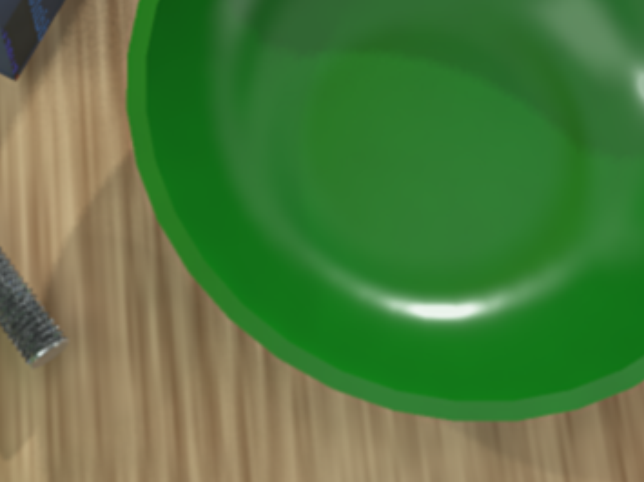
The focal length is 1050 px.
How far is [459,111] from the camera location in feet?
0.642

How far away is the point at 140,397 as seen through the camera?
0.176 metres

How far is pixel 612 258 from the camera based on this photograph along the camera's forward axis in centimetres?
18.6

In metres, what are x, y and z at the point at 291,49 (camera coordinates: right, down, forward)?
(-0.006, -0.035, 0.194)

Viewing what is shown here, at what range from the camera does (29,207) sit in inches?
7.19

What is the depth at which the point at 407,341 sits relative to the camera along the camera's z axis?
175mm

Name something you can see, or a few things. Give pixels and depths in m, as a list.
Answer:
- bowl (459, 158): 0.193 m

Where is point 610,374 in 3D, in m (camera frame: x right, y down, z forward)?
(0.043, 0.020, 0.162)

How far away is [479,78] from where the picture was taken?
0.650 feet

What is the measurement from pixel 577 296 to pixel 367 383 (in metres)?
0.047

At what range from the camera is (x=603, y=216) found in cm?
19.1

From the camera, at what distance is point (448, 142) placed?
0.635 ft
